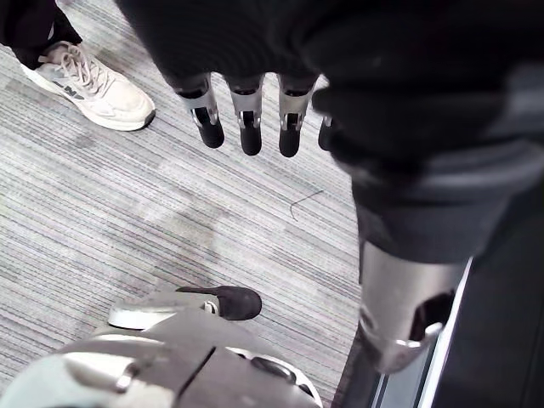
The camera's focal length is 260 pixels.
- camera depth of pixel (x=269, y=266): 0.58 metres
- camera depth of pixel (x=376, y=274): 0.08 metres
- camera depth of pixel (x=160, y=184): 0.56 metres
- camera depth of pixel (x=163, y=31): 0.07 metres
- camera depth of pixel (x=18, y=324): 0.46 metres
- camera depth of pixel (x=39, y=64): 0.44 metres
